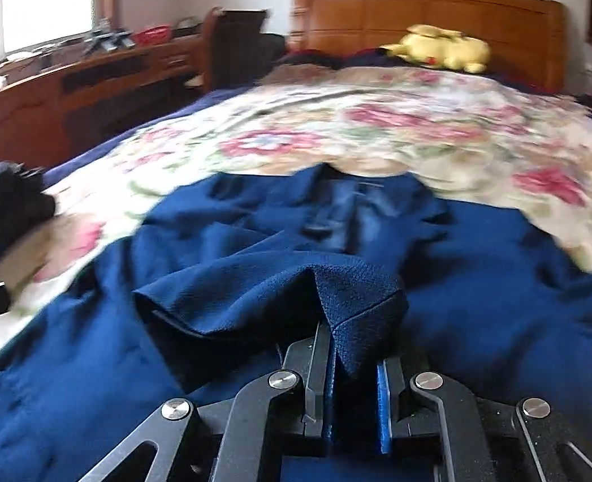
- distant one of the surface at (65, 172), the surface at (579, 328): The surface at (65, 172).
- camera-nearest of the surface at (438, 148) and the surface at (474, 310): The surface at (474, 310).
- the surface at (234, 54) depth (from camera): 128.0 cm.
- shallower of the surface at (518, 90) and the surface at (298, 360): The surface at (298, 360).
